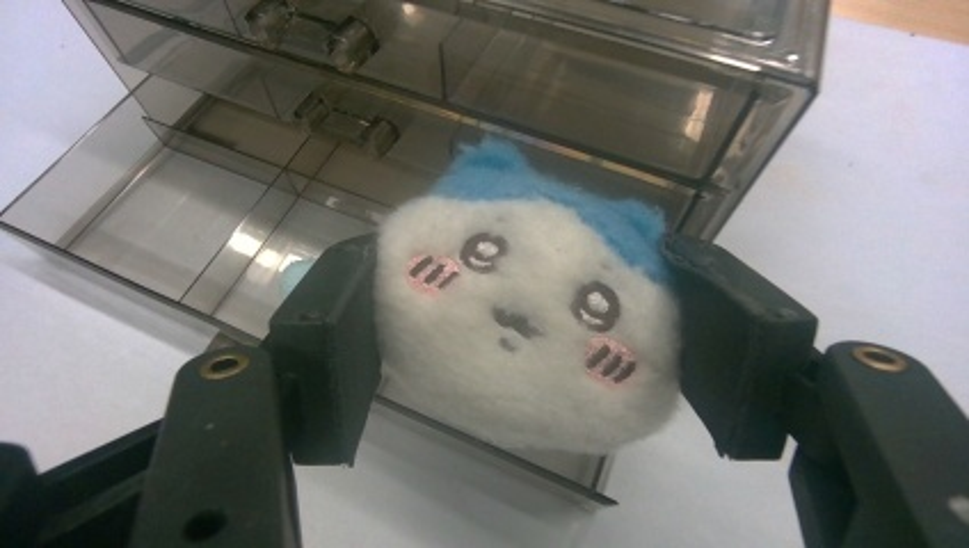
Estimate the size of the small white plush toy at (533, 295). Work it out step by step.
Physical size ≈ 4.5 cm
Edge pixels: (375, 295), (670, 295)
Size in pixels = 670 − 375 = 295 px
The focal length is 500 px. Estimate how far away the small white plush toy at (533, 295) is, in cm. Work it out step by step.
Distance from the camera = focal length × physical size ÷ size in pixels = 500 × 4.5 ÷ 295 = 7.6 cm
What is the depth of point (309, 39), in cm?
13.8
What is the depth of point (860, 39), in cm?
26.4
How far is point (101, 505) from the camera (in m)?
0.057
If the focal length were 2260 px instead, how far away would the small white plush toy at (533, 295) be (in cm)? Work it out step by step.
Distance from the camera = focal length × physical size ÷ size in pixels = 2260 × 4.5 ÷ 295 = 34.5 cm
